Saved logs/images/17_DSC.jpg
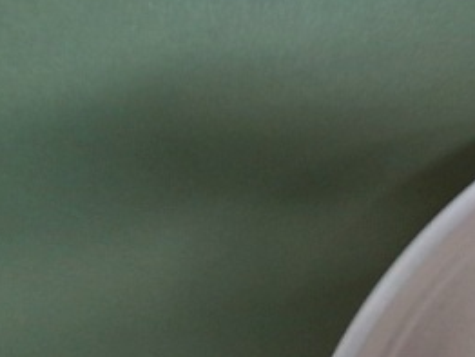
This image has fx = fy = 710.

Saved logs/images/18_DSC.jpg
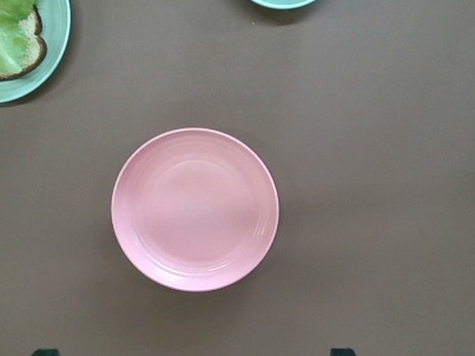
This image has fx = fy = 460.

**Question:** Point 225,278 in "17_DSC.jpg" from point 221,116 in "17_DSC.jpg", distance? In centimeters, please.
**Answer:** ~3.5cm

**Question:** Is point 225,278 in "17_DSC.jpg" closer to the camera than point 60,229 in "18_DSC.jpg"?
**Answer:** Yep

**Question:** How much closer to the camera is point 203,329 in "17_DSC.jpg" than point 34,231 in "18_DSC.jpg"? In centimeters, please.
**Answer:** 40.6cm

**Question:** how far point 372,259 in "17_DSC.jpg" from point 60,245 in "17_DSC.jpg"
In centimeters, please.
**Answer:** ~6.8cm

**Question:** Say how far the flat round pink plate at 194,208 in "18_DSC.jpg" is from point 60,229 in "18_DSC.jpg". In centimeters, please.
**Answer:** ~17.2cm

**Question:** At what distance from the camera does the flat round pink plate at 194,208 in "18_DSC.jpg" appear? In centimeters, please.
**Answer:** ~56.1cm

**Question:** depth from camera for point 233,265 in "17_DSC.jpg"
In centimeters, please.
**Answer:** ~15.5cm

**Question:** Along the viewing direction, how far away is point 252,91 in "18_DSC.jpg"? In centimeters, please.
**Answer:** ~54.7cm

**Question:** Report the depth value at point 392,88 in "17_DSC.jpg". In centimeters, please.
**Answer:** ~14.6cm

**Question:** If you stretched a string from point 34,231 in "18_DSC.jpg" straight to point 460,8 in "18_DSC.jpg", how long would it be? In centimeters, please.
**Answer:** ~57.8cm

